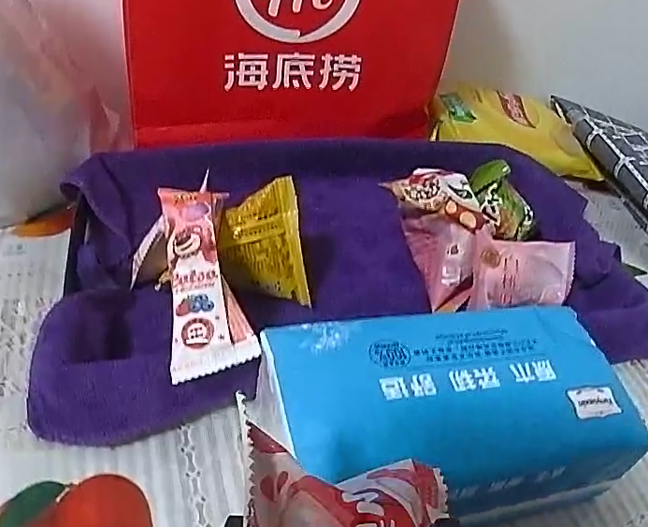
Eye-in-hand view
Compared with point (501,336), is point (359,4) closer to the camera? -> Nope.
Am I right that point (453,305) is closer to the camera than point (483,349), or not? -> Nope.
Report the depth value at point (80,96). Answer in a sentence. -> Seen from the camera, point (80,96) lies at a depth of 38.7 centimeters.
